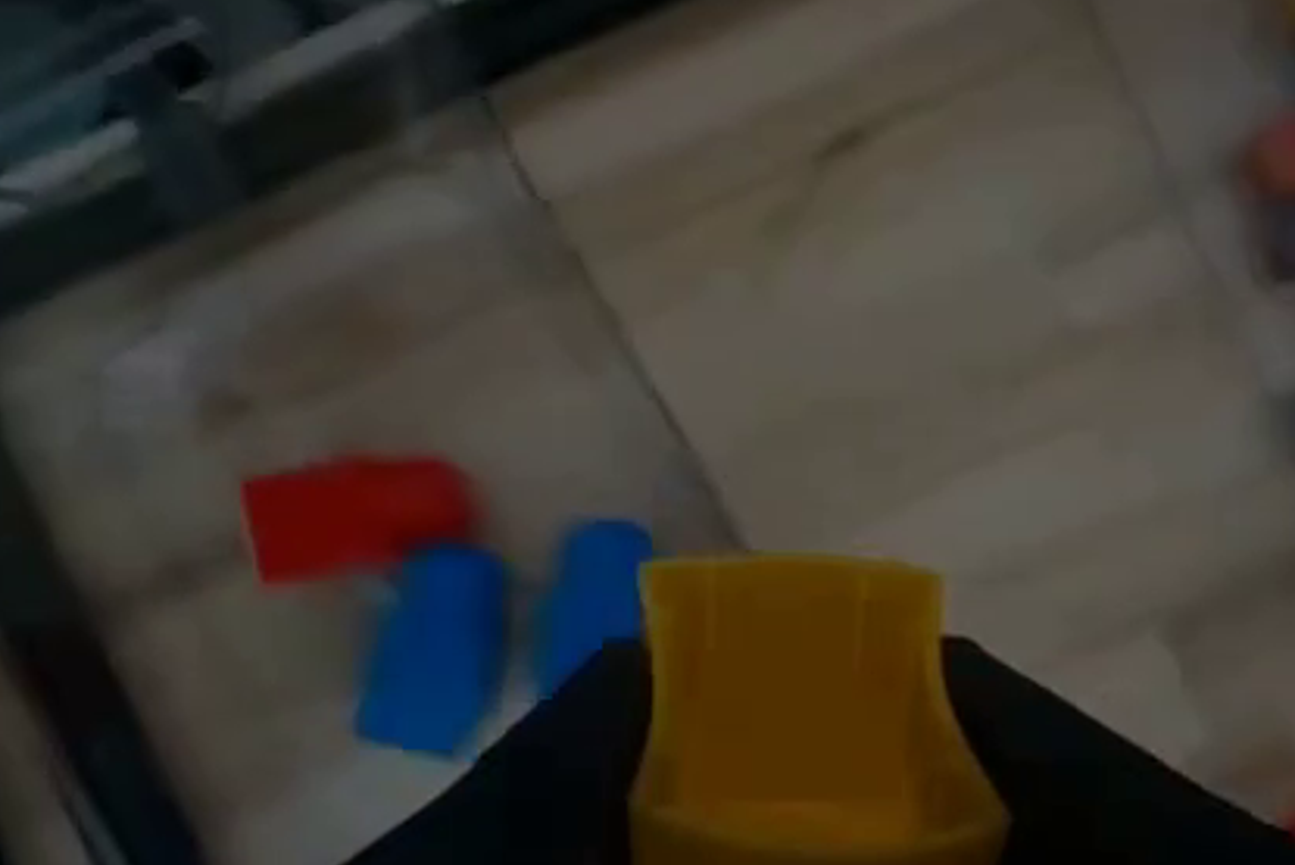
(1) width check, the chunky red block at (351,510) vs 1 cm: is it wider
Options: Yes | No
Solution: Yes
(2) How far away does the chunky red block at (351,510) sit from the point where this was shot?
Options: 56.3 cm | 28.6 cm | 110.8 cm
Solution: 28.6 cm
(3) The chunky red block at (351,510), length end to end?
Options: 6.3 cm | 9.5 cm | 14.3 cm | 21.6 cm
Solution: 6.3 cm
